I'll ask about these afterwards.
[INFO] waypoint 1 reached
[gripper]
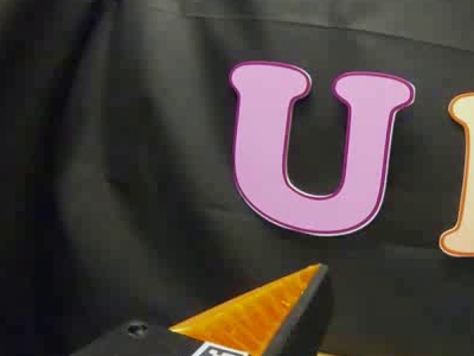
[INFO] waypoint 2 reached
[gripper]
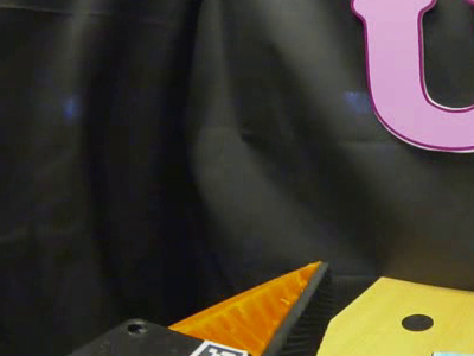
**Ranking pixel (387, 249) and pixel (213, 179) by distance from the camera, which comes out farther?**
Pixel (213, 179).

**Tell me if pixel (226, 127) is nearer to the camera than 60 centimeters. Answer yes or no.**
No.

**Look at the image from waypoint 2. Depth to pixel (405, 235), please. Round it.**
63 centimeters.

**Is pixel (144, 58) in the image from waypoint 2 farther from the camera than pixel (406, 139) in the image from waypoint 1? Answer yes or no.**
Yes.

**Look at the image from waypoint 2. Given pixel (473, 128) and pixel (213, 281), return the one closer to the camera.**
Pixel (473, 128).

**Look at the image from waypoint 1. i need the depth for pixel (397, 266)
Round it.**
56 centimeters.

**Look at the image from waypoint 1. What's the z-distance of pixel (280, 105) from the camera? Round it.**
61 centimeters.

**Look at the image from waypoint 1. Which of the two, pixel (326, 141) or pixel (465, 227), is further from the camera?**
Pixel (326, 141).

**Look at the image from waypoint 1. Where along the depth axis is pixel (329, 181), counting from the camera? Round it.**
59 centimeters.

